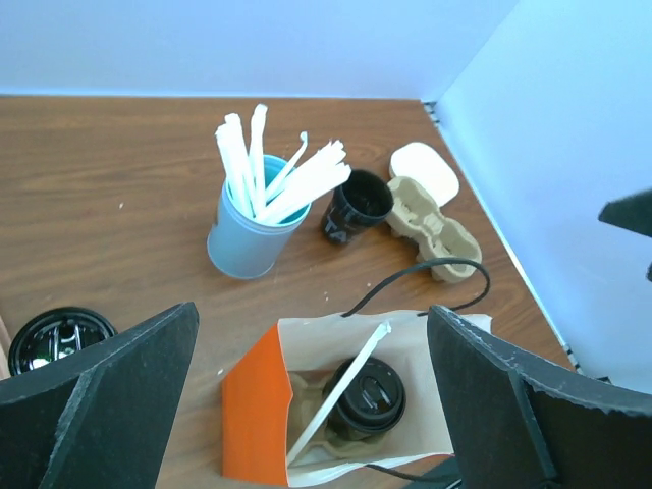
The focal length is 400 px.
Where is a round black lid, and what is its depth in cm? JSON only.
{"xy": [372, 397], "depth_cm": 44.5}
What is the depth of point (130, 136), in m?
0.619
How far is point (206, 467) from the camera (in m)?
0.460
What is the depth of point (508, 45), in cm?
84.6
